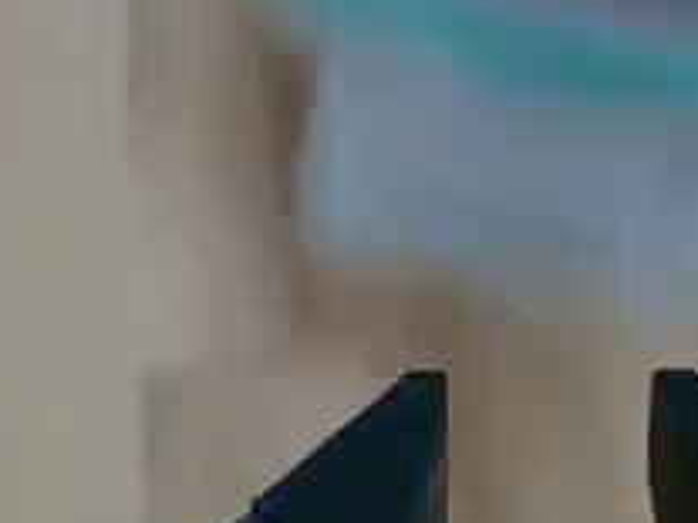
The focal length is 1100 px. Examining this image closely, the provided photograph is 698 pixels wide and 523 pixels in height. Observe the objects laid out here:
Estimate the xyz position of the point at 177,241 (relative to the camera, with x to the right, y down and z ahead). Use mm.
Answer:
(-37, -5, 244)

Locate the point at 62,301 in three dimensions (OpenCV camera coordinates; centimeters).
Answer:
(-6.0, 0.8, 23.8)

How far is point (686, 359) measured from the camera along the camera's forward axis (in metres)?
0.228

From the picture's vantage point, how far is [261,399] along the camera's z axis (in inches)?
8.89

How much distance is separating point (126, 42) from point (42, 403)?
3.63 inches

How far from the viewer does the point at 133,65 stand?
26.6 centimetres

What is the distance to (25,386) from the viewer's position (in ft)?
0.748

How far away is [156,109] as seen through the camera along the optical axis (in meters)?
0.260

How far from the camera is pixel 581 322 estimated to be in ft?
0.758

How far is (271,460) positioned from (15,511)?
1.92 inches

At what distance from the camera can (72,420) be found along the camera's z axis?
0.736ft

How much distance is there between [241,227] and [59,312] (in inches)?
1.65

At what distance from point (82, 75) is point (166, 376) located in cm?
8.0

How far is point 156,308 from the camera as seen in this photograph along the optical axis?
0.237 metres

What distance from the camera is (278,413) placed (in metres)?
0.224

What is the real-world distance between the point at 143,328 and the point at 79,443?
0.027 m

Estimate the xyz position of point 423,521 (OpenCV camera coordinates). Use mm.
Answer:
(6, 19, 79)
